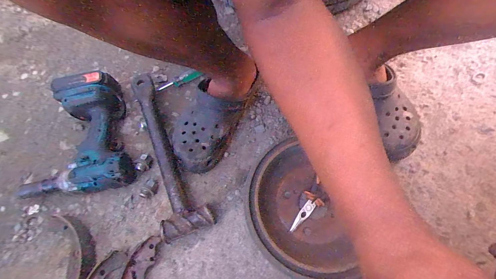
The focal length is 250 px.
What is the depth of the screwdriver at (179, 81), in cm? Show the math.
Edge pixels: (157, 91), (197, 71)
Actual size across the line of sight ≈ 10.3 cm
Size in the image = sqrt((197 - 157)^2 + (91 - 71)^2) = 45 px
Depth = focal length * actual size / size in the image = 250 * 10.3 / 45 = 57.2 cm
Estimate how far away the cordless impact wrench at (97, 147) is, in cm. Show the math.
Edge pixels: (79, 73), (79, 192)
Actual size across the line of sight ≈ 23.4 cm
Size in the image = 192 - 73 = 119 px
Depth = focal length * actual size / size in the image = 250 * 23.4 / 119 = 49.2 cm
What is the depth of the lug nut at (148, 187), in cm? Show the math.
Edge pixels: (148, 179), (148, 198)
Actual size across the line of sight ≈ 3.6 cm
Size in the image = 198 - 179 = 19 px
Depth = focal length * actual size / size in the image = 250 * 3.6 / 19 = 47.4 cm
